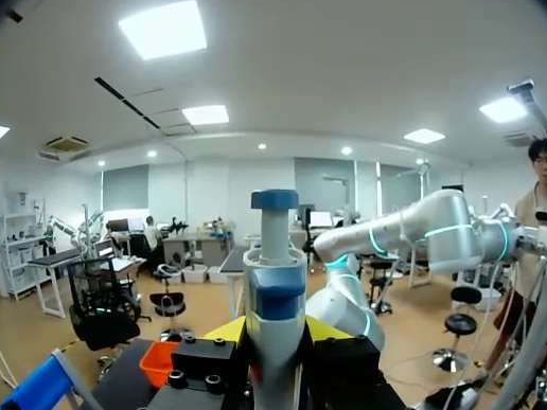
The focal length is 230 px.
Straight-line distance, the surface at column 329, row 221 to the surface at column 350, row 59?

I'd say 4.04 m.

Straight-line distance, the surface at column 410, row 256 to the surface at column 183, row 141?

I'd say 4.99 m.

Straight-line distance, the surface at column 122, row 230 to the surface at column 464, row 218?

I'd say 6.24 m.

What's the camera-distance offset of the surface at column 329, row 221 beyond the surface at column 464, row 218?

Looks like 4.90 m.

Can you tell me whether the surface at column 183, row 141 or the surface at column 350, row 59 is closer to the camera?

The surface at column 350, row 59 sits closer.

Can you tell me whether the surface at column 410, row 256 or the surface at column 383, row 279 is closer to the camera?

I'd say the surface at column 383, row 279.

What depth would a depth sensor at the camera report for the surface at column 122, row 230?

Roughly 4.84 m from the viewpoint.

